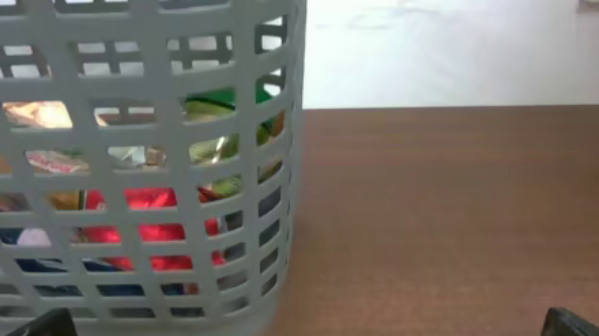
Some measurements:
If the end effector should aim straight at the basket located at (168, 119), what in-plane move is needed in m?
Left: 0.060 meters, then up: 0.015 meters.
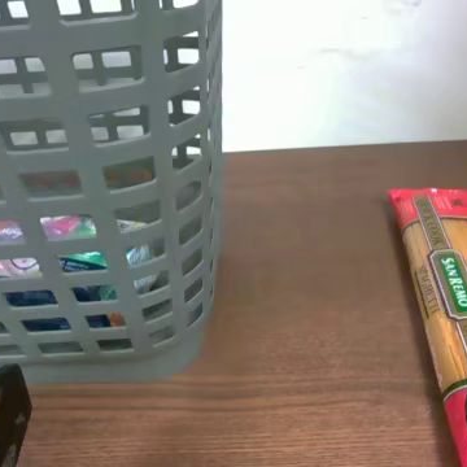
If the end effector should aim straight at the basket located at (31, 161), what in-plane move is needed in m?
Left: 0.091 meters, then up: 0.026 meters.
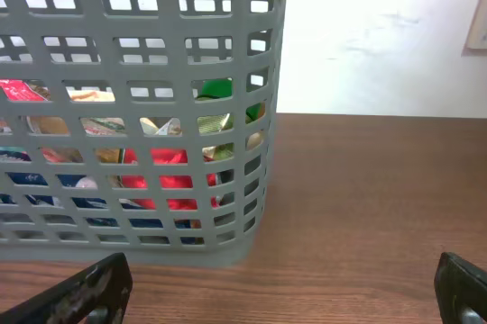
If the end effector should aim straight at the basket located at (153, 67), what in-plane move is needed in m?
Left: 0.072 meters, then up: 0.051 meters.
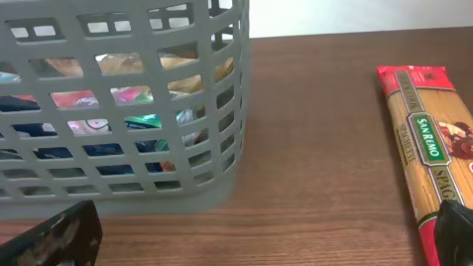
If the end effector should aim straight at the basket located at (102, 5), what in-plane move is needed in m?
Left: 0.084 meters, then up: 0.047 meters.
